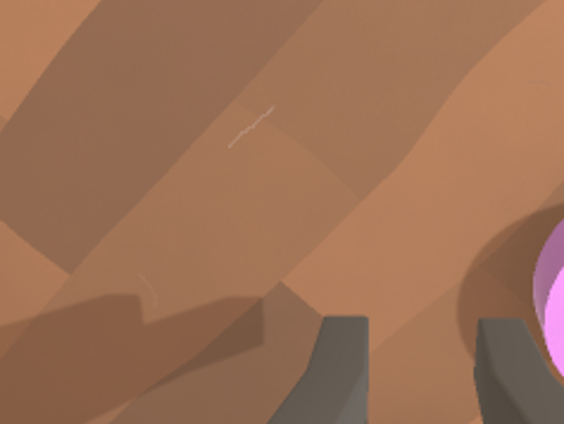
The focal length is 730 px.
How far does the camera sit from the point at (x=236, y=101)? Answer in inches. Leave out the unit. 7.8
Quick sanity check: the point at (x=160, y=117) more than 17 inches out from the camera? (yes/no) no
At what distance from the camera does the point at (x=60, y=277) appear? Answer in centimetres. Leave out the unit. 22.9
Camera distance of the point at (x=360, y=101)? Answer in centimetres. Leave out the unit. 19.3
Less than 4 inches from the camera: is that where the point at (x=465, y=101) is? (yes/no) no
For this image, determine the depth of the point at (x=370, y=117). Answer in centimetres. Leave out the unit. 19.5
